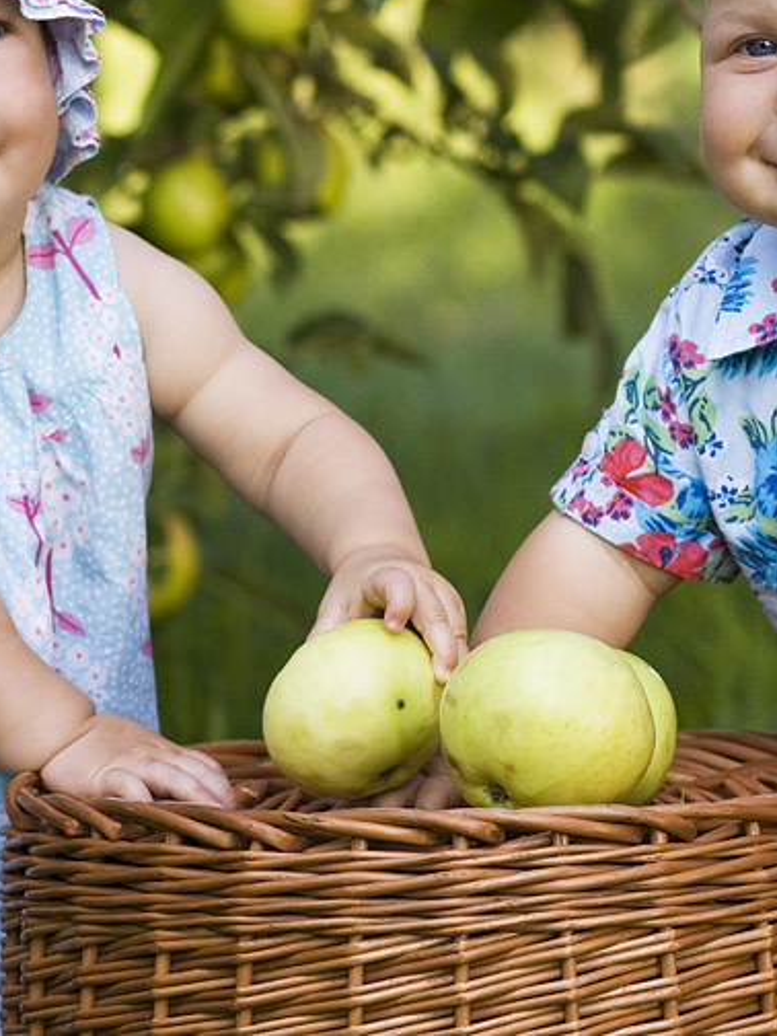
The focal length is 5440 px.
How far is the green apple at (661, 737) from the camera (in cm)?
195.5
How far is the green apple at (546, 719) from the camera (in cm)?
190.8
